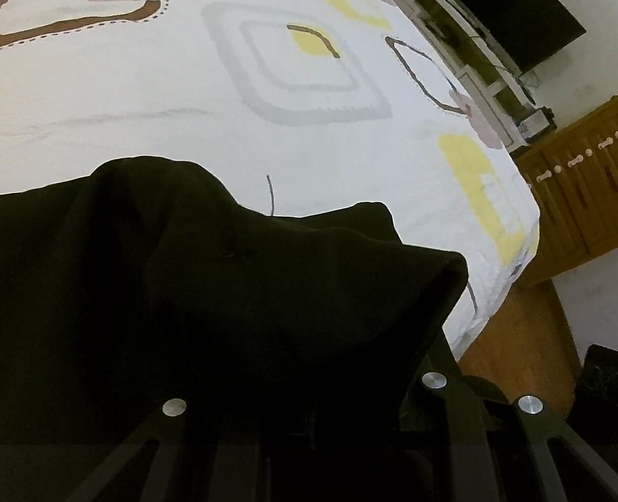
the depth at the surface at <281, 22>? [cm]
33.9 centimeters.
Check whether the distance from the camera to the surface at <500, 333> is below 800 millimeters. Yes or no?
No.
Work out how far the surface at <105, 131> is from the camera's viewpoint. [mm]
175 millimeters.
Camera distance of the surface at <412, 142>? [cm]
37.5 centimeters.
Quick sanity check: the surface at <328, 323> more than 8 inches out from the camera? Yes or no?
No.
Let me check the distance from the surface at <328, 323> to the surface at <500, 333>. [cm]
139.1 centimeters.
